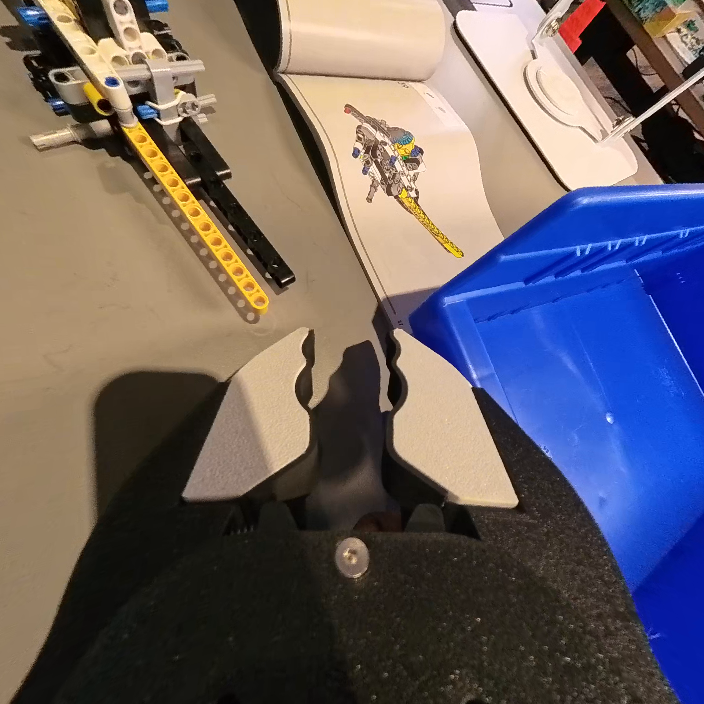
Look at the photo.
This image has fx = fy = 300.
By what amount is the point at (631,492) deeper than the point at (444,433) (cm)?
12.1

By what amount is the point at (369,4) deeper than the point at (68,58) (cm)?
5.8

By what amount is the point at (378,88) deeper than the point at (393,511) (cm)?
6.4

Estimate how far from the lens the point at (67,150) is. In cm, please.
14.0

